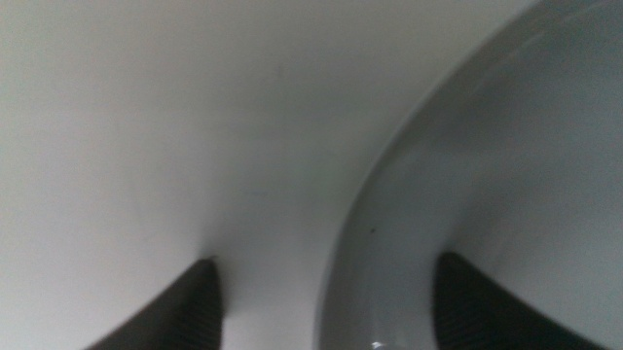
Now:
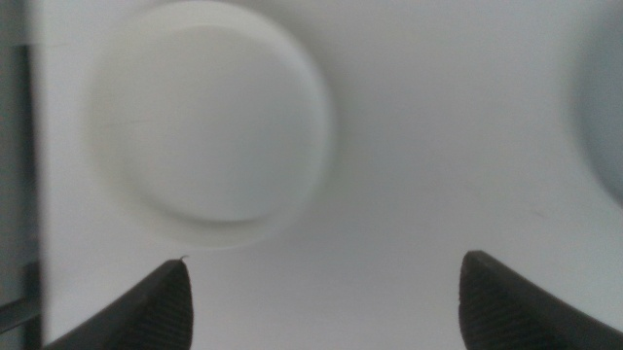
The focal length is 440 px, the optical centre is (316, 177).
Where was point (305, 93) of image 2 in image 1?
out of view
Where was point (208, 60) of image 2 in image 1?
out of view
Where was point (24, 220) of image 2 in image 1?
out of view
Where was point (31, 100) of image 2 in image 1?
out of view
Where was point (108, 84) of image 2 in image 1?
out of view
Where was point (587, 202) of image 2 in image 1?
out of view
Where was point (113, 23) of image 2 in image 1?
out of view
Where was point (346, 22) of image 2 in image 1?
out of view
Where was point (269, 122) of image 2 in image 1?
out of view
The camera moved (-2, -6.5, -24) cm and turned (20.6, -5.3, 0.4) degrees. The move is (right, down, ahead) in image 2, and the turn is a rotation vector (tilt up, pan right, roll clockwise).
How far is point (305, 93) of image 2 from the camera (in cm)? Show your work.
Match in image 1: out of view, so can't triangulate
Depth by eye ~ 34.2 cm
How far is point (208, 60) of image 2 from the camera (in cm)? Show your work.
Match in image 1: out of view, so can't triangulate
Depth by eye ~ 34.4 cm
